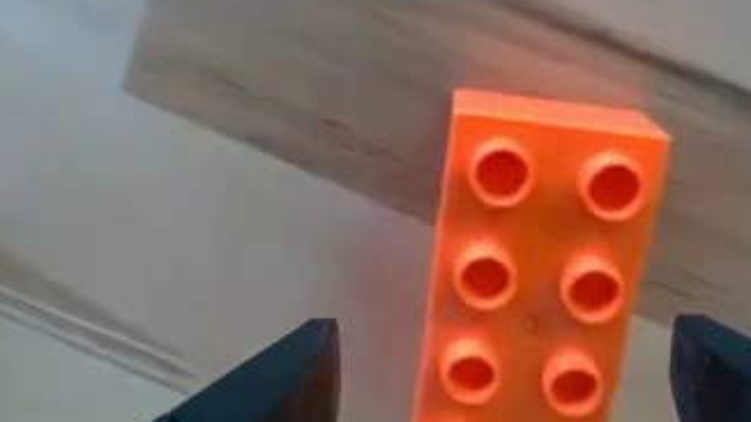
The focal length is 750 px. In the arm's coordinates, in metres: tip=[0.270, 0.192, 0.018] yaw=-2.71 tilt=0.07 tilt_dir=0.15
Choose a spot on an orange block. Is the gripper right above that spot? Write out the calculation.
Orange block: at (554, 167)
Going straight down, the gripper lands at: (514, 334)
Offset right in the image ≈ 0.005 m
Offset up in the image ≈ 0.027 m
Image right, in the arm's axes = (cos(yaw), sin(yaw)) = (cos(-2.71), sin(-2.71)) = (-0.908, -0.418)
Image up, in the arm's axes = (-sin(yaw), cos(yaw)) = (0.418, -0.908)
Move = offset right × image right + offset up × image up = 0.005 × (-0.908, -0.418) + 0.027 × (0.418, -0.908) = (0.007, -0.027) m
New position = tip + move = (0.270, 0.192) + (0.007, -0.027) = (0.277, 0.165) m
Distance to move = √(0.007² + (-0.027)²) = 0.028 m
Lined up (within 0.02 m)? 0.028 ≥ 0.02, so no
